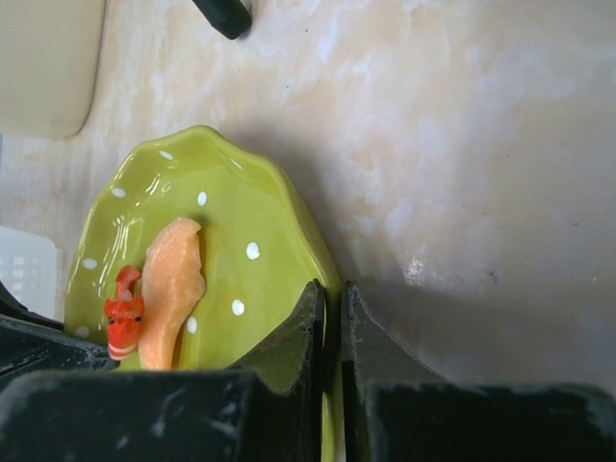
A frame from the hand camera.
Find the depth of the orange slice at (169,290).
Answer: 0.198 metres
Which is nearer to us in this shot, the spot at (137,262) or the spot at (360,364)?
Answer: the spot at (360,364)
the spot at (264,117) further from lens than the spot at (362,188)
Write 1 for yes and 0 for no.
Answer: 1
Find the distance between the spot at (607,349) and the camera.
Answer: 0.096 metres
